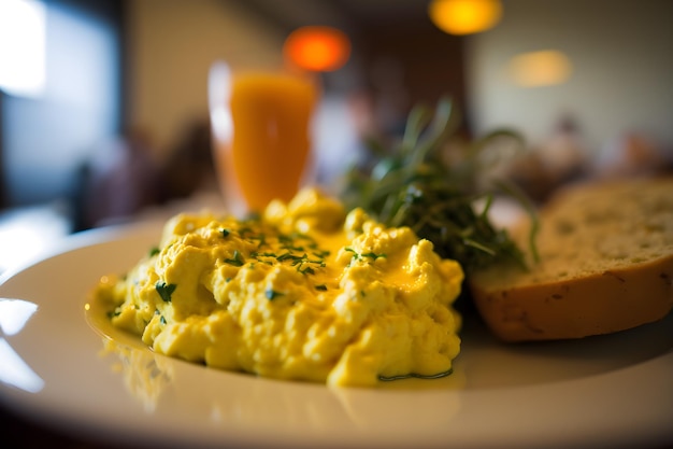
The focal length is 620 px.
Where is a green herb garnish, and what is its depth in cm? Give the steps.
Position in the image: (440, 188)
Opposite edges: (380, 150), (534, 253)
Size in the image = √((534 - 380)² + (253 - 150)²) = 185 px
Actual size ≈ 8.3 cm
Depth = focal length × actual size / size in the image = 620 × 8.3 / 185 = 27.8 cm
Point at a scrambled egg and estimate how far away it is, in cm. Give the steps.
Position in the image: (294, 295)
Opposite edges: (100, 282), (458, 314)
Size in the image = √((458 - 100)² + (314 - 282)²) = 359 px
Actual size ≈ 12.1 cm
Depth = focal length × actual size / size in the image = 620 × 12.1 / 359 = 20.9 cm
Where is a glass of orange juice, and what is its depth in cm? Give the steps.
Position in the image: (260, 134)
Opposite edges: (259, 211), (261, 70)
Size in the image = √((261 - 259)² + (211 - 70)²) = 141 px
Actual size ≈ 9.5 cm
Depth = focal length × actual size / size in the image = 620 × 9.5 / 141 = 41.8 cm
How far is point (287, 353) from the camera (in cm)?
19.3
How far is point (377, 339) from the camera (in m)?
0.194
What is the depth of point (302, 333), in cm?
19.5
